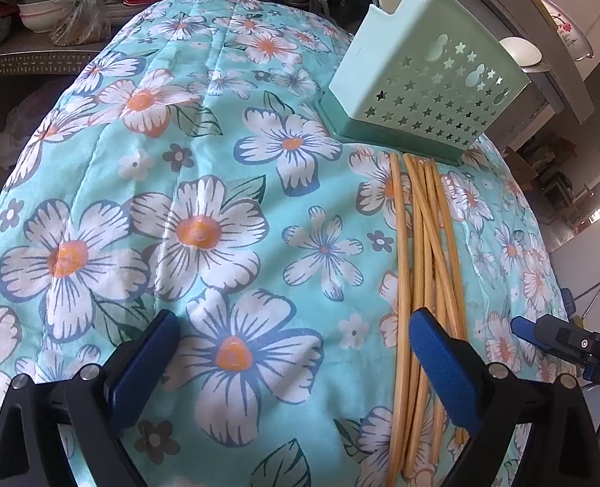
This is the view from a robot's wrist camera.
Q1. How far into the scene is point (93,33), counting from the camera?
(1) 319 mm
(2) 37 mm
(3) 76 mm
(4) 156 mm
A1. (1) 319 mm

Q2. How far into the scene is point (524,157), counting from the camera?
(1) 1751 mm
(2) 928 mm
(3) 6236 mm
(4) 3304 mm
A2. (4) 3304 mm

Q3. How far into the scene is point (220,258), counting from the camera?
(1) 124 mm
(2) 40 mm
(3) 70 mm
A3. (1) 124 mm

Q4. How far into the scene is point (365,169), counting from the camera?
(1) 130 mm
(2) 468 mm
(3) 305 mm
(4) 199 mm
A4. (4) 199 mm

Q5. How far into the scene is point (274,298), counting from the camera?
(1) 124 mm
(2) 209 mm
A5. (1) 124 mm

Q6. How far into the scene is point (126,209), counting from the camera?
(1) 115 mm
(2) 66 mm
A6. (1) 115 mm

